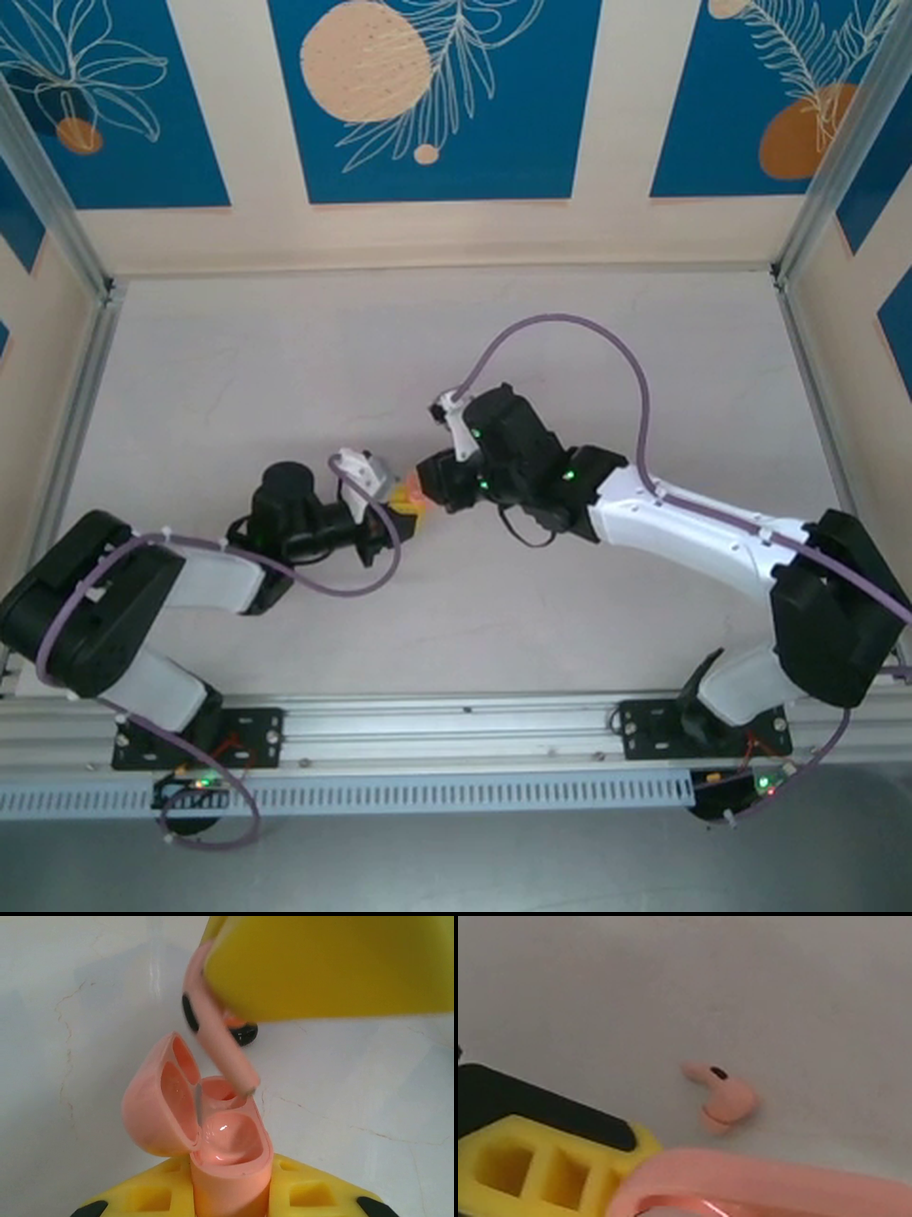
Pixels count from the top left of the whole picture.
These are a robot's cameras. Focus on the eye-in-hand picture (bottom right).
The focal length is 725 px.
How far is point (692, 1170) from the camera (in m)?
0.121
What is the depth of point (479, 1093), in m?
0.140
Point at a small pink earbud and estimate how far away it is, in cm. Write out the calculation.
Position in the image: (722, 1096)
Endpoints: (714, 1067), (738, 1123)
Apparent size = √((738 - 714)² + (1123 - 1067)²) = 61 px
True size ≈ 2.1 cm
Depth = focal length × true size / apparent size = 725 × 2.1 / 61 = 25.0 cm
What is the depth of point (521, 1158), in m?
0.141
